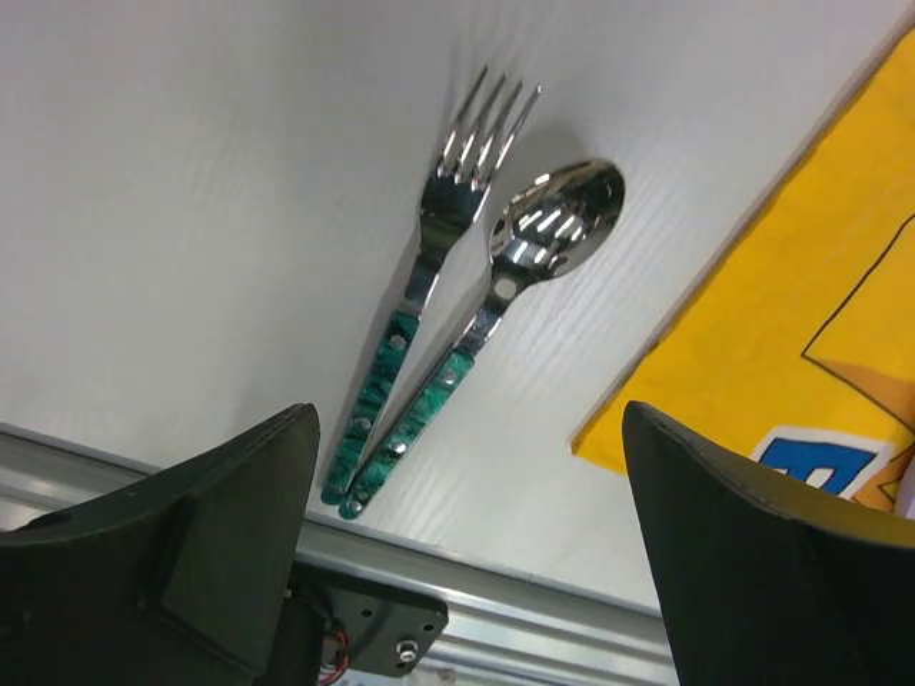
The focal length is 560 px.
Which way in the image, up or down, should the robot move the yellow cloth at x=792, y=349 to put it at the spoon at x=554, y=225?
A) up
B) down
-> A
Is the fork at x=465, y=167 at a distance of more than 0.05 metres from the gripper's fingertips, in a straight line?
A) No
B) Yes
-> B
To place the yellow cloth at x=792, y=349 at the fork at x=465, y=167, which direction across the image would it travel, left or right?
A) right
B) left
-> B
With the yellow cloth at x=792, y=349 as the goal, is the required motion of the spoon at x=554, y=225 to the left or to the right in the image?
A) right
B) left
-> A
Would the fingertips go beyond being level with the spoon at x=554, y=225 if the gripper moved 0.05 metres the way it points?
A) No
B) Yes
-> A
